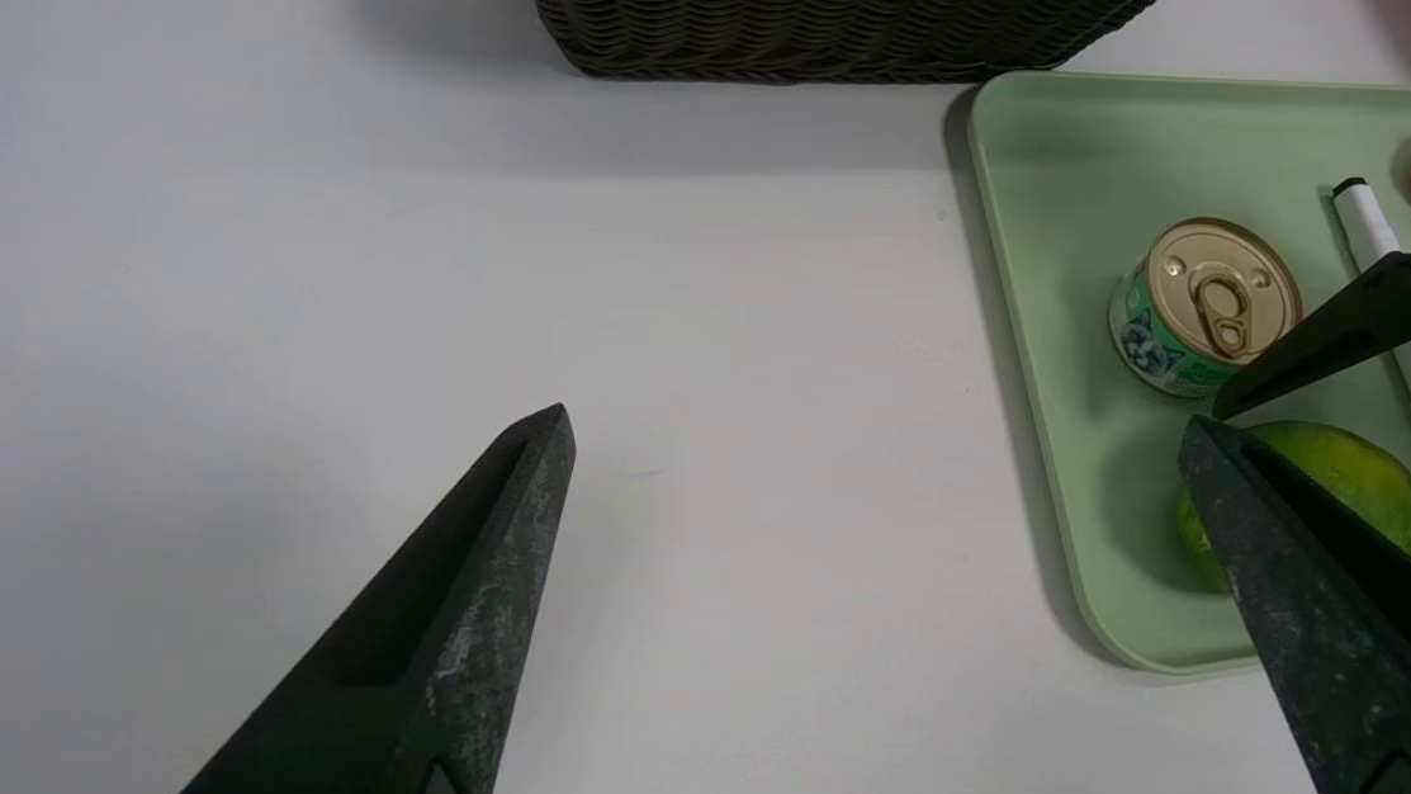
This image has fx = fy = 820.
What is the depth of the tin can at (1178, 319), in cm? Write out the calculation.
Actual size ≈ 7.4 cm
Edges: (1126, 363), (1269, 246)
Size in pixels = √((1269 − 1126)² + (363 − 246)²) = 185 px
Distance = focal length × actual size / size in pixels = 820 × 7.4 / 185 = 32.8 cm
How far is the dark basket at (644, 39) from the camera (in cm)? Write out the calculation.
Actual size ≈ 22.6 cm
Edges: (558, 41), (1093, 41)
Size in pixels = 1093 − 558 = 535 px
Distance = focal length × actual size / size in pixels = 820 × 22.6 / 535 = 34.6 cm
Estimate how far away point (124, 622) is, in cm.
24.2
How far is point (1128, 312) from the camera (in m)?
0.323
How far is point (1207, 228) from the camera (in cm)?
32.3
